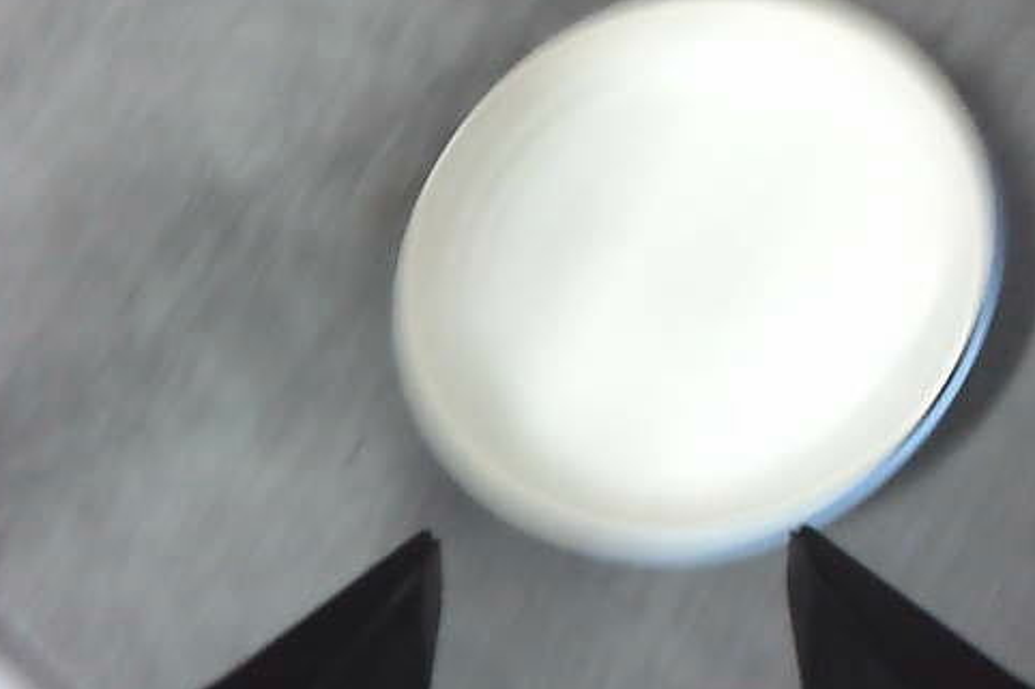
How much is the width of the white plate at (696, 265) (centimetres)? The white plate at (696, 265): about 21.7 cm.
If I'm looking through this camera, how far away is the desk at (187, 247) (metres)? Somewhere near 0.468 m.
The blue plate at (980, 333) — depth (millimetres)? Around 274 mm.
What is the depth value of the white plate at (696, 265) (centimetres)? That's 34.4 cm.
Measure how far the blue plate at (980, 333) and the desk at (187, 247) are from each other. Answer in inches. I get 14.4 in.
